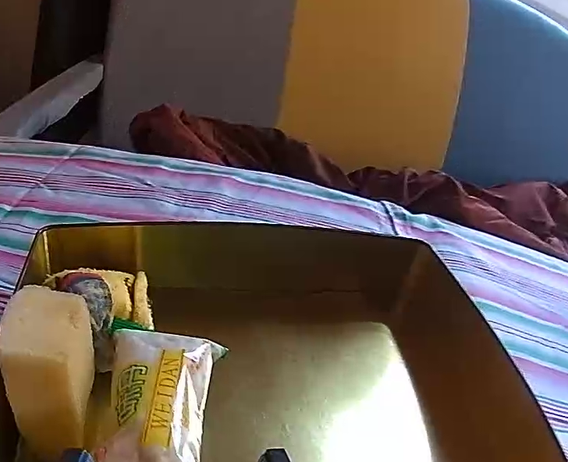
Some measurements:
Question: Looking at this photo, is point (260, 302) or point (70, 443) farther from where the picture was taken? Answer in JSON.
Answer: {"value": "point (260, 302)"}

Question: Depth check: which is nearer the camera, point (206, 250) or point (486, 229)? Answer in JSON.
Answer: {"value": "point (206, 250)"}

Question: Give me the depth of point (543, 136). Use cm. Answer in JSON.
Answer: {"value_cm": 102.9}

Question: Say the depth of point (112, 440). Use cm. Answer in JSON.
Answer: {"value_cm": 16.1}

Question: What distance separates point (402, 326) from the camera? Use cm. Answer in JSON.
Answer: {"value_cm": 34.4}

